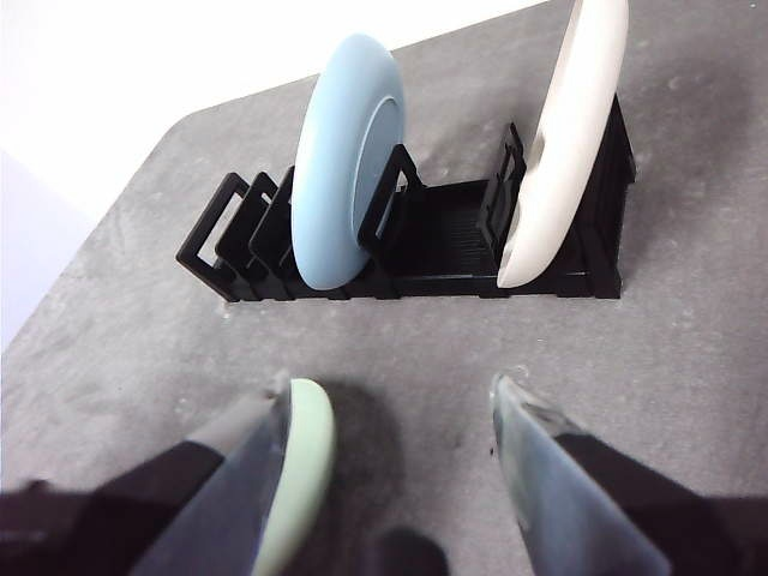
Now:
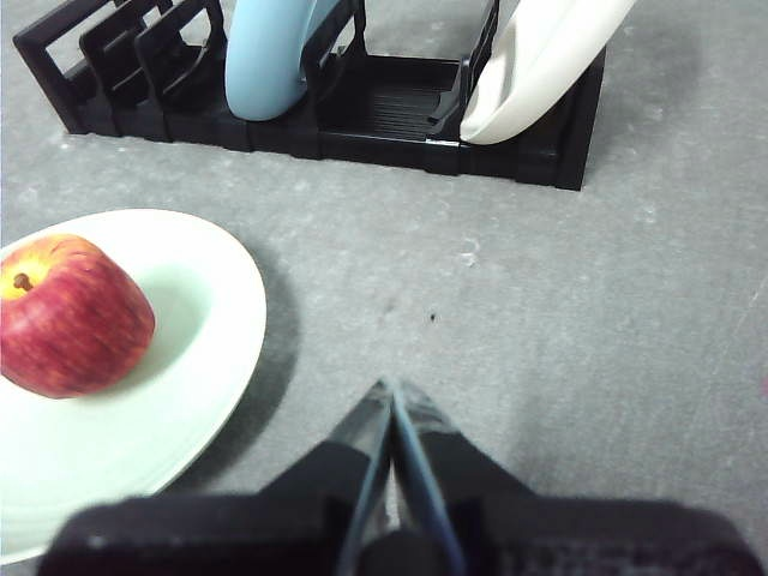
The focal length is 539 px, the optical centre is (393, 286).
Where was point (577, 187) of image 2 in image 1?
[616, 295]
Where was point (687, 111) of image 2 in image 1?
[731, 178]
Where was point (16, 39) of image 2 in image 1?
[177, 257]
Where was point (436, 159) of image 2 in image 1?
[485, 289]
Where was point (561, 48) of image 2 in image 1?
[526, 242]
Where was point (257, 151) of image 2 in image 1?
[353, 298]
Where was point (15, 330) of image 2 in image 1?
hidden
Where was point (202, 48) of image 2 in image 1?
hidden
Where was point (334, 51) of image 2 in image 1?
[397, 191]
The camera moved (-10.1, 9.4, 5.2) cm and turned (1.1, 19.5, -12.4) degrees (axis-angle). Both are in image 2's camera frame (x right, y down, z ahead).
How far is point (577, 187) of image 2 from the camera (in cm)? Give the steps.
Match in image 1: (616, 295)
Lens distortion: small
With the camera's turn undone = (616, 295) rotated by (-1.1, -19.5, 12.4) degrees = (415, 330)
Parallax in x = 415 − 577 = -162 px
Pixels from centre = 415 − 393 = 22 px
Depth = (focal length × move right − pixels from centre × move ahead) ÷ parallax = (539 × (-10.1) − 22 × 5.2) ÷ (-162) = (-5443.9 − 114.4) ÷ (-162) = -5558.3 ÷ (-162) = 34.3 cm
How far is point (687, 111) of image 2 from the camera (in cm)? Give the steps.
Match in image 1: (731, 178)
Lens distortion: small
With the camera's turn undone = (731, 178) rotated by (-1.1, -19.5, 12.4) degrees = (525, 249)
Parallax in x = 525 − 687 = -162 px
Pixels from centre = 525 − 393 = 132 px
Depth = (focal length × move right − pixels from centre × move ahead) ÷ parallax = (539 × (-10.1) − 132 × 5.2) ÷ (-162) = (-5443.9 − 686.4) ÷ (-162) = -6130.3 ÷ (-162) = 37.8 cm
